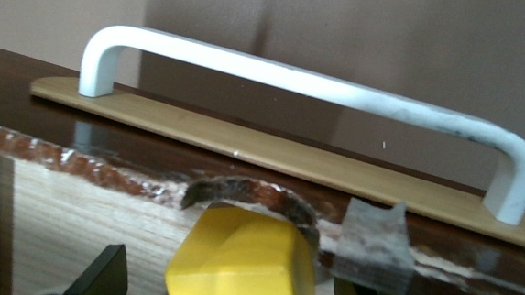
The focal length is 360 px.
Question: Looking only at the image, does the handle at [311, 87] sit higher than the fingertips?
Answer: yes

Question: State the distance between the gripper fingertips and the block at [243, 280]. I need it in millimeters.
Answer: 36

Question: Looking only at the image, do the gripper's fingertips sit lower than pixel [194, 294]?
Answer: no

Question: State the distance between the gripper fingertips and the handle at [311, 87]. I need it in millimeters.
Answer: 88

